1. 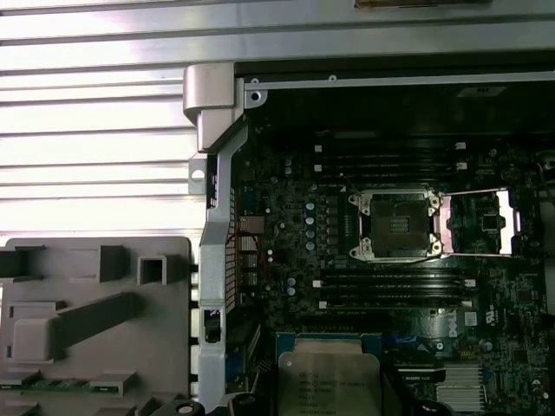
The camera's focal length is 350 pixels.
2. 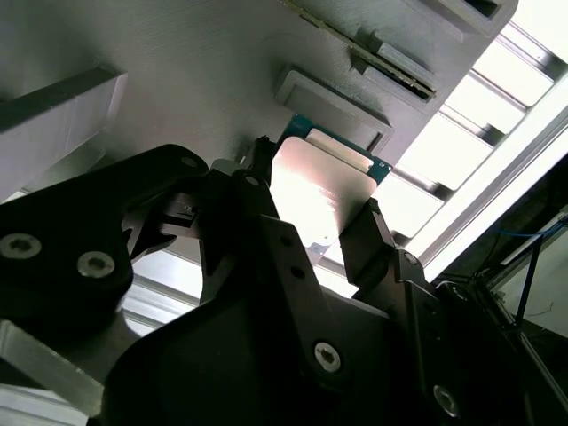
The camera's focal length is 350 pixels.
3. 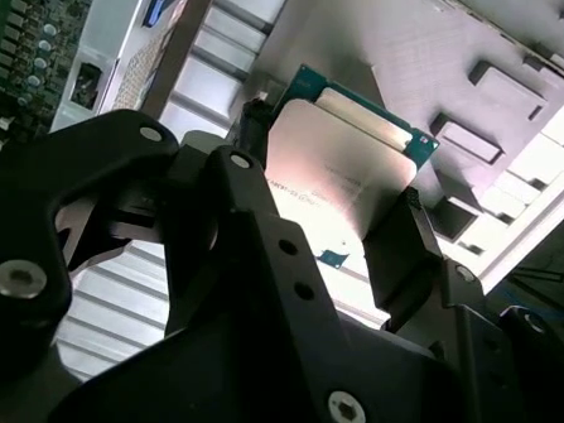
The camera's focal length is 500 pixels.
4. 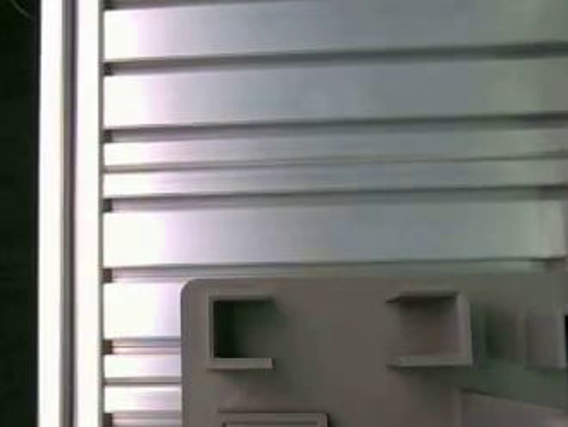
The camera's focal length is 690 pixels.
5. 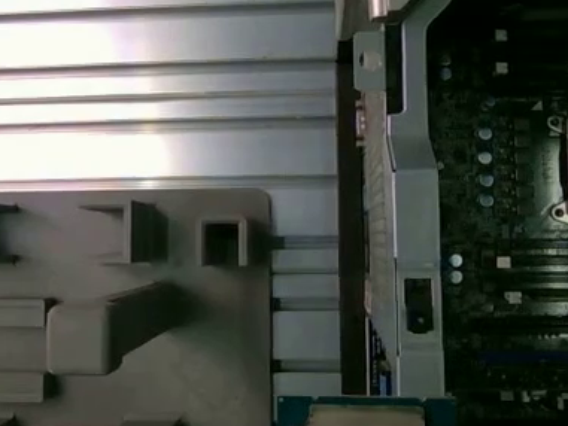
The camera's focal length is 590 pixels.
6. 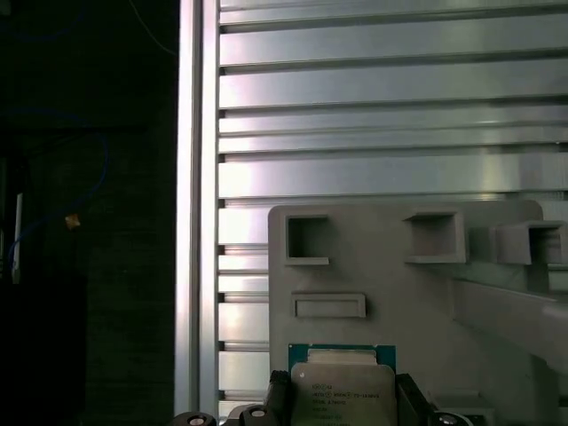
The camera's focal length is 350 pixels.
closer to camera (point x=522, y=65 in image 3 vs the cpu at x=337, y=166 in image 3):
cpu at x=337, y=166 in image 3
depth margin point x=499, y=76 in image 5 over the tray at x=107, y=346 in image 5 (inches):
4.2
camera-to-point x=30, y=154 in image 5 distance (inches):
15.8
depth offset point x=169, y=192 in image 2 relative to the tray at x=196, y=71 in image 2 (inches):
-2.5
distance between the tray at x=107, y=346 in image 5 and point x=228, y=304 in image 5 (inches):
5.5
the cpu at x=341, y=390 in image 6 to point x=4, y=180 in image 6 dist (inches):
61.1
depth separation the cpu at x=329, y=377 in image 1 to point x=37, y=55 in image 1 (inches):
10.6
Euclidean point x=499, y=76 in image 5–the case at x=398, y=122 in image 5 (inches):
6.2
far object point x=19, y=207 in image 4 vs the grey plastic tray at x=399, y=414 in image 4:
point x=19, y=207 in image 4
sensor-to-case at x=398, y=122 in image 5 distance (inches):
9.1
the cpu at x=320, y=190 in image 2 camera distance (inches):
5.8
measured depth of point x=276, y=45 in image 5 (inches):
15.3
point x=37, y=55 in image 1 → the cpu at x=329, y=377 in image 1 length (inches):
19.2
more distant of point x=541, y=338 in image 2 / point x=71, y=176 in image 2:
point x=541, y=338 in image 2
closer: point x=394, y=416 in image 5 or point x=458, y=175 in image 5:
point x=394, y=416 in image 5
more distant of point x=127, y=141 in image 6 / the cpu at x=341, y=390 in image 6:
point x=127, y=141 in image 6
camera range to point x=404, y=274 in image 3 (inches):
5.5
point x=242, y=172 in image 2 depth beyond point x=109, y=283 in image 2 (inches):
2.2
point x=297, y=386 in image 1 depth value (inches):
5.6
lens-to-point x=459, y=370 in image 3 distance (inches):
3.5
